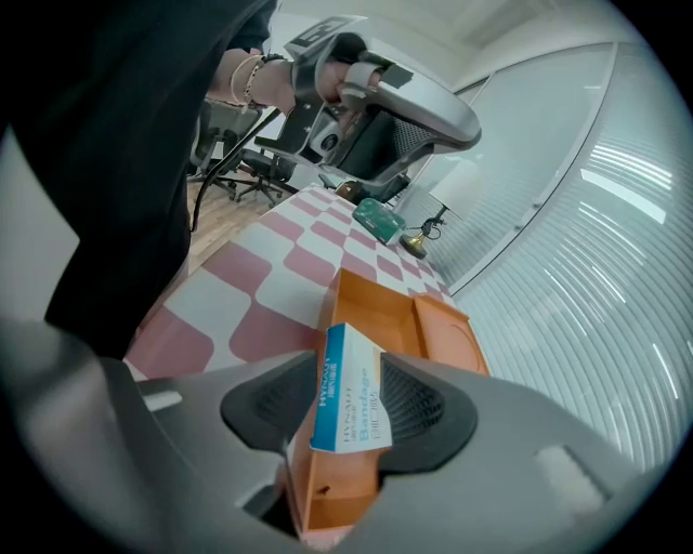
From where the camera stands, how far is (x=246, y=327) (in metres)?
0.147

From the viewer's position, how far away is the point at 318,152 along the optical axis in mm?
121

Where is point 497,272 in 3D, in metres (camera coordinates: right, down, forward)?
(0.471, -0.005, 0.407)

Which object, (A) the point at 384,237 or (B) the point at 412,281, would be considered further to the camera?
(A) the point at 384,237

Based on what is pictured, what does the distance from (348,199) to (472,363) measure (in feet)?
4.194

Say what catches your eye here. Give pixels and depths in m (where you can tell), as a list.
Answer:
- bandage box (352, 379)
- orange box (382, 316): 0.250 m

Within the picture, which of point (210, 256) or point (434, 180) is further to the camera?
point (434, 180)

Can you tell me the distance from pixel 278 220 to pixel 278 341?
0.239 meters

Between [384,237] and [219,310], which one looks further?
[384,237]

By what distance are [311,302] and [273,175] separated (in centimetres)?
173.8

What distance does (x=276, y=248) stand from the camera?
0.247 meters

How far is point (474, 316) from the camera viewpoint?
43.4 centimetres

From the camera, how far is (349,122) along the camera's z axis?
0.387 ft

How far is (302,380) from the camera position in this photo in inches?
3.61

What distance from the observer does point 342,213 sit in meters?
0.497

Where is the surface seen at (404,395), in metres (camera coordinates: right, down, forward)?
(0.032, 0.071, 0.078)

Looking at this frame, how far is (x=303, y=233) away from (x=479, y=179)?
1.813 feet

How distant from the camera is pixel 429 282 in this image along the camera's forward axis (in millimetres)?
490
